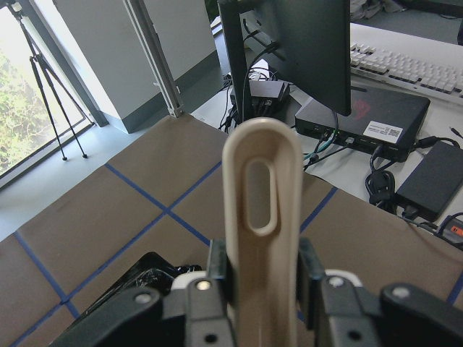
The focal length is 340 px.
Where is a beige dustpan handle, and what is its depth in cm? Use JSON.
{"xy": [262, 153], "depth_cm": 14.4}
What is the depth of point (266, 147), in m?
0.140
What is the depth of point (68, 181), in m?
1.949
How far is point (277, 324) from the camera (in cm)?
15.3
